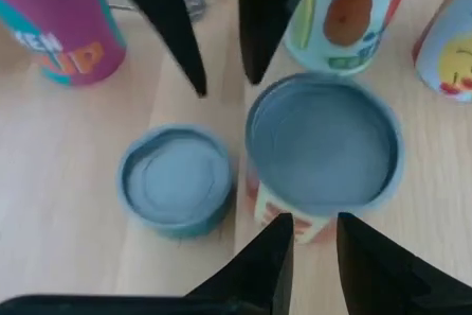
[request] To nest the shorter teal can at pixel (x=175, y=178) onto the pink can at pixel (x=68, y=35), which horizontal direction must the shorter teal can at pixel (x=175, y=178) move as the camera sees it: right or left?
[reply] Left
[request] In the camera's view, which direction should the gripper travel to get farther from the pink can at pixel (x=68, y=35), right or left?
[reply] Right
